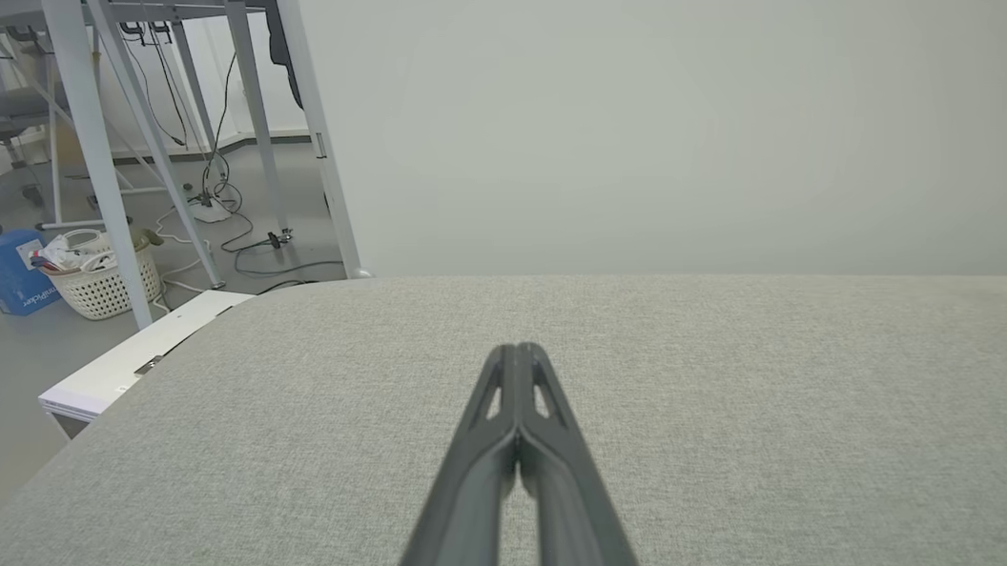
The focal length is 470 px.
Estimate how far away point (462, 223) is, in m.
0.694
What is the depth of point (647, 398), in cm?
28.6
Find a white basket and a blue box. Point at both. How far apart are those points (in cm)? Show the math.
White basket: pixel (93, 289), depth: about 116.7 cm
Blue box: pixel (22, 289), depth: about 125.4 cm
Difference across the image: about 30.0 cm
Depth difference = 125.4 - 116.7 = 8.7 cm
Total distance = sqrt(difference across the image^2 + depth difference^2) = sqrt(30.0^2 + 8.7^2) = 31.2 cm
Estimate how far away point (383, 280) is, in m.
0.490
